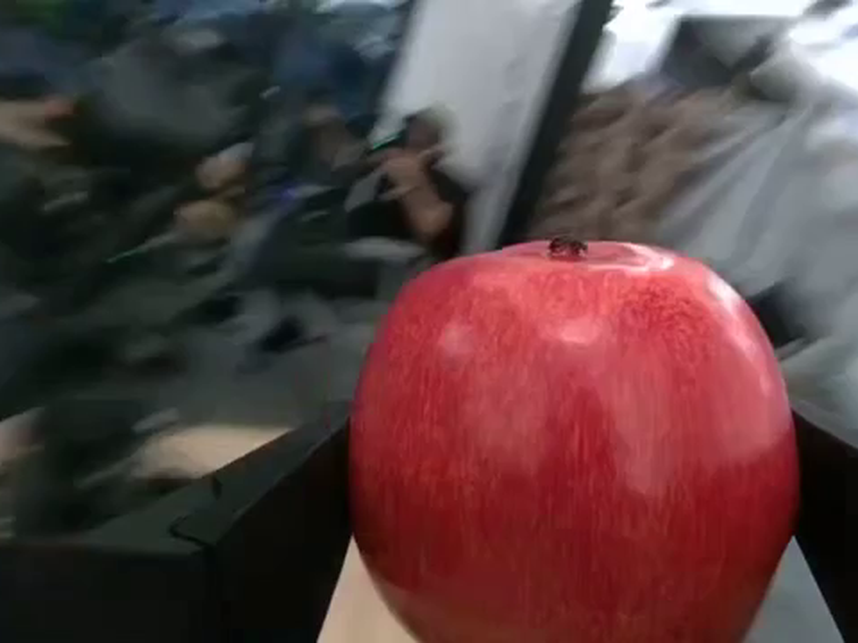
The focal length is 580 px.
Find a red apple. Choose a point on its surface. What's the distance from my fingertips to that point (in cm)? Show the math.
Where the fingertips would meet: pixel (561, 428), depth ≈ 11.0 cm
Red apple: pixel (576, 490), depth ≈ 7.3 cm
Forward = object depth - fingertip depth = 7.3 - 11.0 = -3.7 cm
Right of the fingertips ≈ -0.1 cm
Down from the fingertips ≈ 0.1 cm
Straight-line distance = sqrt(forward^2 + right^2 + down^2) = sqrt((-3.7)^2 + (-0.1)^2 + 0.1^2) = 3.7 cm
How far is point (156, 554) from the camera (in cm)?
5.4
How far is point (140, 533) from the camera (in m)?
0.060
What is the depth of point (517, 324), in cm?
7.8
